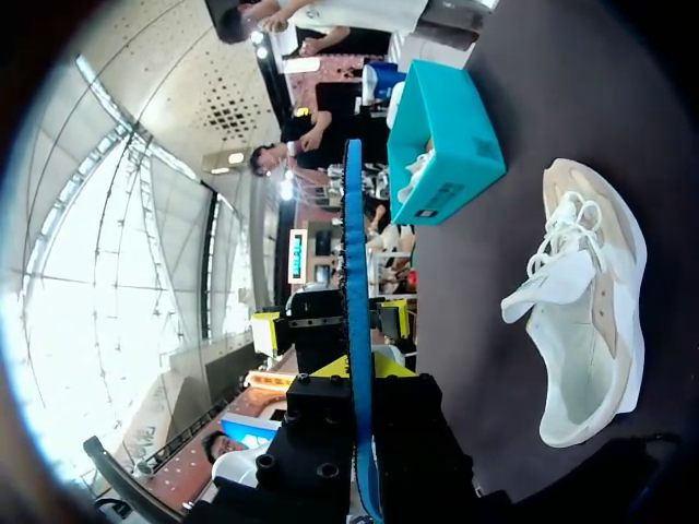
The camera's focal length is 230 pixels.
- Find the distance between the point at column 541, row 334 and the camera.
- 16 centimeters
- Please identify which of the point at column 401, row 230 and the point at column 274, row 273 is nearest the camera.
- the point at column 401, row 230
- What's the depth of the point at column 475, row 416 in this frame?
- 39 centimeters
